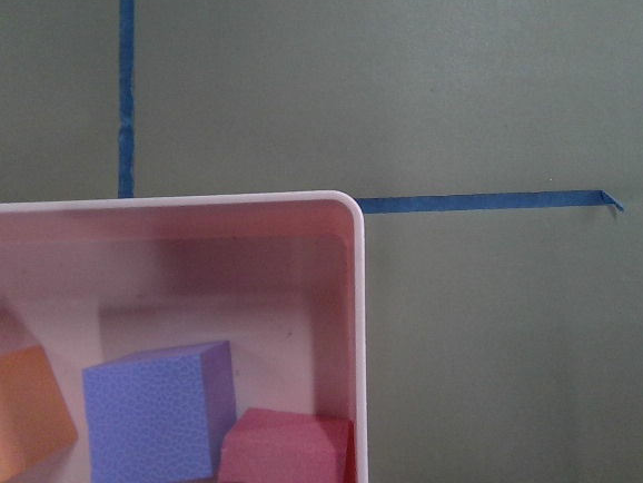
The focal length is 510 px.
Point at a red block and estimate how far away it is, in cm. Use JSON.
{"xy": [273, 446], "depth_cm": 26.2}
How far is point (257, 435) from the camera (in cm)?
27.0
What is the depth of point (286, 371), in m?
0.322
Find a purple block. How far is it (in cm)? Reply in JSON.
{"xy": [161, 404], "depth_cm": 26.1}
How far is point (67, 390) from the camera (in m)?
0.325
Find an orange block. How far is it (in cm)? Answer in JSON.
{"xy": [38, 427], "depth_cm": 29.5}
